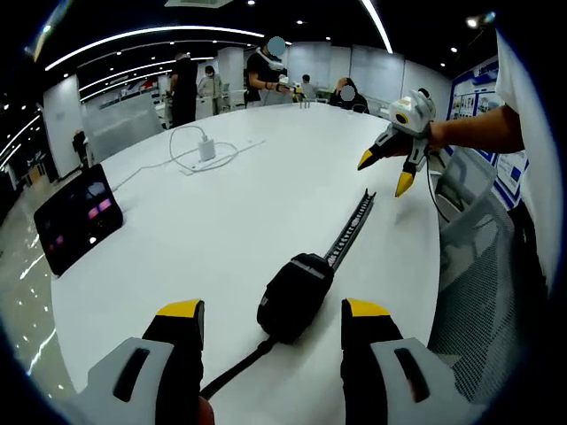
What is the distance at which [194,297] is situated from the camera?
0.20m

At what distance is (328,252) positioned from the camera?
0.842 ft

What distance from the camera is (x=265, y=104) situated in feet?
4.52

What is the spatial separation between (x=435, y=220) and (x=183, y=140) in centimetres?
88.4

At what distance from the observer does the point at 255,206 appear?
1.111 feet

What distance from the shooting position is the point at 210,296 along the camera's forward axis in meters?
0.21

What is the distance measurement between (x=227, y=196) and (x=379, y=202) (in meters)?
0.32

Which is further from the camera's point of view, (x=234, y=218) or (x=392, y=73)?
(x=392, y=73)

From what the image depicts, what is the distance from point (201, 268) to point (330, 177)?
34.6cm

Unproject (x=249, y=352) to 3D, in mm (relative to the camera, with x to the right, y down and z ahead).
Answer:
(-30, 145, 156)

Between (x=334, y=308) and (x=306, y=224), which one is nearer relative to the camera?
(x=334, y=308)

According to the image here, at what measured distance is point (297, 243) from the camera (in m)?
0.28

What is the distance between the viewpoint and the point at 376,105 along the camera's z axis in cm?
209.6

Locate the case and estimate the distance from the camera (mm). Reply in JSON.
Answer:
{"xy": [296, 296], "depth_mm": 133}

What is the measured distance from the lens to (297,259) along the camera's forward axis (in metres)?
0.15

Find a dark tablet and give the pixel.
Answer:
(74,214)

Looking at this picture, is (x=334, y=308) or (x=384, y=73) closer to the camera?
(x=334, y=308)

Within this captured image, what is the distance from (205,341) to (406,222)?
0.40 meters

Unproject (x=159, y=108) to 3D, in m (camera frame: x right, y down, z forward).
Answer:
(-1.946, -1.754, 2.268)
